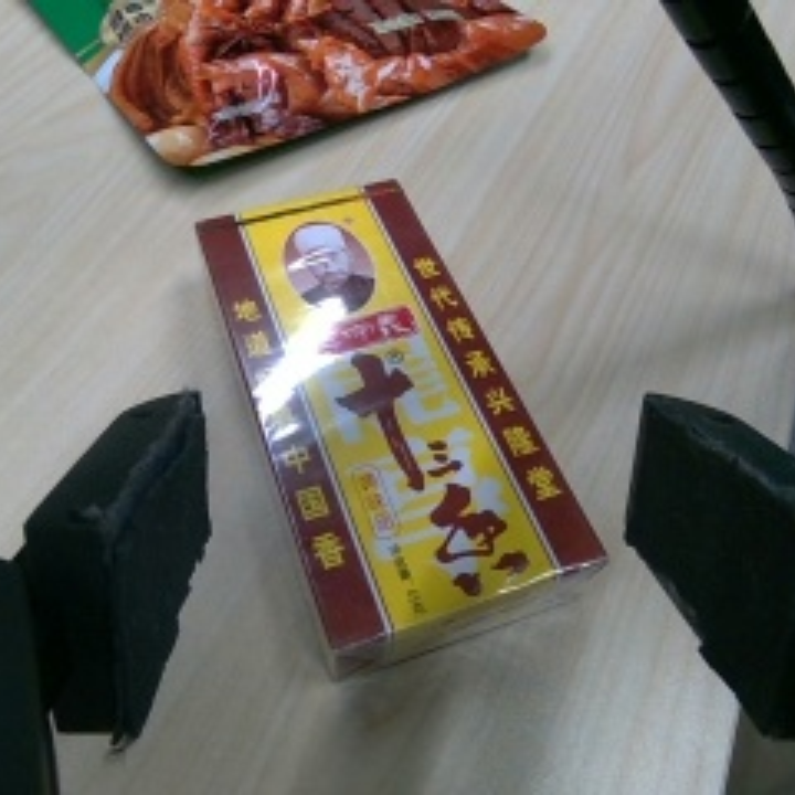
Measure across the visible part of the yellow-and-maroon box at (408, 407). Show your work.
Real span ≈ 5.6 cm
Endpoints: (271, 449), (505, 378)
Span in pixels = √((505 − 271)² + (449 − 378)²) = 245 px
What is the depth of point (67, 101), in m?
0.26
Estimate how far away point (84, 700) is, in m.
0.07
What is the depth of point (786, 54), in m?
0.29
